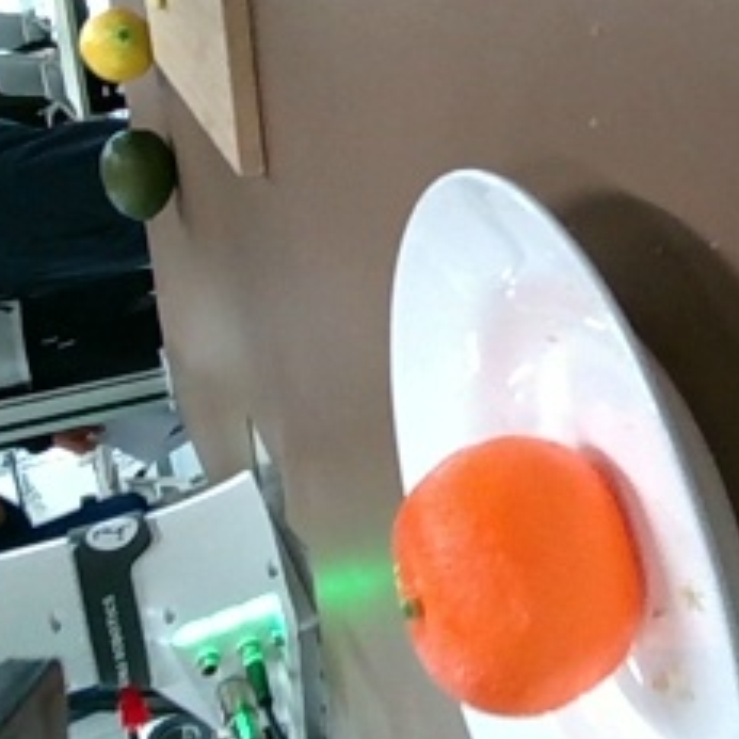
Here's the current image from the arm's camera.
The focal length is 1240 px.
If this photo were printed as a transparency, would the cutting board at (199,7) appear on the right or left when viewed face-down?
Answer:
Right.
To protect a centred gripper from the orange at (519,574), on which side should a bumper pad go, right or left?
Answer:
Right.
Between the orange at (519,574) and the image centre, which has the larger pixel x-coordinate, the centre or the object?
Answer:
The object.
